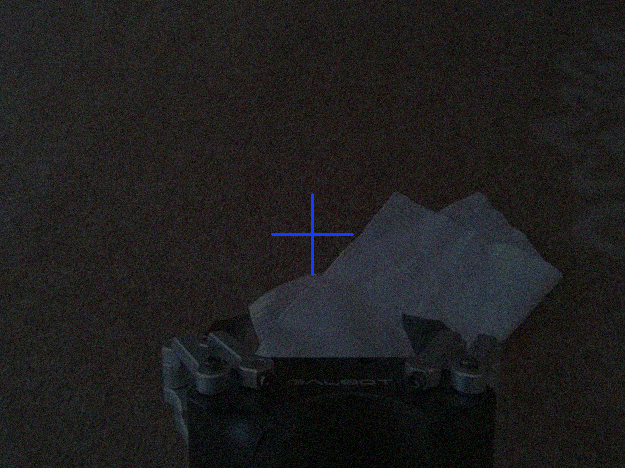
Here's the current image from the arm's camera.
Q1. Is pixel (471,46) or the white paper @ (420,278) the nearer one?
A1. The white paper @ (420,278).

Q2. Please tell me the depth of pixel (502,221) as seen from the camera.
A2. 0.263 m.

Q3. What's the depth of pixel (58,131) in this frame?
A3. 0.325 m.

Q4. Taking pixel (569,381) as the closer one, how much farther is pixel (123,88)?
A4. 0.139 m.

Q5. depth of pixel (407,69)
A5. 0.353 m.

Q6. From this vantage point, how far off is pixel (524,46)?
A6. 0.366 m.

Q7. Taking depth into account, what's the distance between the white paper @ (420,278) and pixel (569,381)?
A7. 0.098 m.

